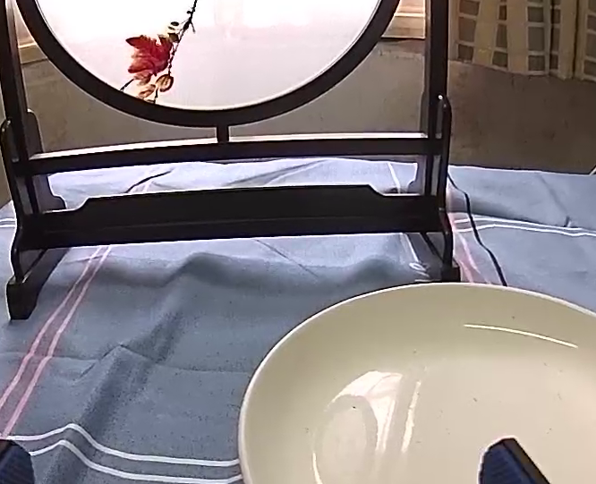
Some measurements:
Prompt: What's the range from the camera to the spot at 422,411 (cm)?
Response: 28.8 cm

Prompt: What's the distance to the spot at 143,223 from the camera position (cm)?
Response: 44.7 cm

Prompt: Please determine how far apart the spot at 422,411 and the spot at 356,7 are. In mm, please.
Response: 295 mm

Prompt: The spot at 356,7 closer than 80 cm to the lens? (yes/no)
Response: yes

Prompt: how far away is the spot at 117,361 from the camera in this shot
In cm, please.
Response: 32.0 cm

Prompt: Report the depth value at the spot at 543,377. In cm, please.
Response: 30.9 cm

